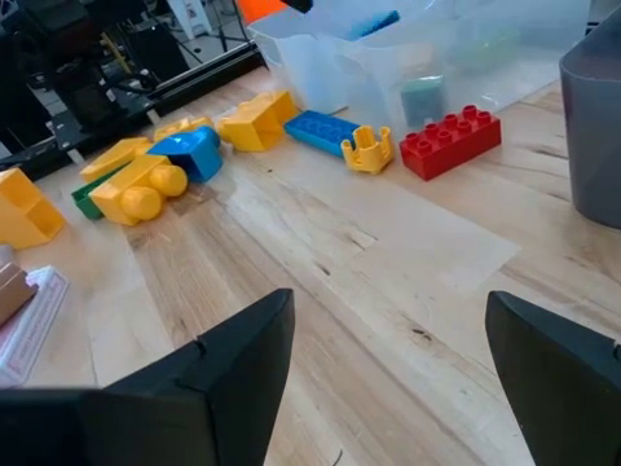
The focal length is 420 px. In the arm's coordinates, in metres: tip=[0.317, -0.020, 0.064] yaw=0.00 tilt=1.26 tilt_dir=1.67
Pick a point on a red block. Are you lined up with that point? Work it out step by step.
Red block: pixel (450, 141)
Where the gripper would land if it went straight down: (445, 445)
Gap right in the picture ≈ 0.040 m
Gap up in the picture ≈ 0.186 m
Picture right, in the arm's axes = (cos(yaw), sin(yaw)) = (cos(0.00), sin(0.00)) = (1.000, 0.000)
Picture up, in the arm's axes = (-sin(yaw), cos(yaw)) = (0.000, 1.000)
Move = gap right × picture right + gap up × picture up = 0.040 × (1.000, 0.000) + 0.186 × (0.000, 1.000) = (0.040, 0.186) m
Goal = tip + move = (0.317, -0.020) + (0.040, 0.186) = (0.357, 0.166) m
Length of the move = √(0.040² + 0.186²) = 0.190 m
Lined up (within 0.02 m)? 0.190 ≥ 0.02, so no
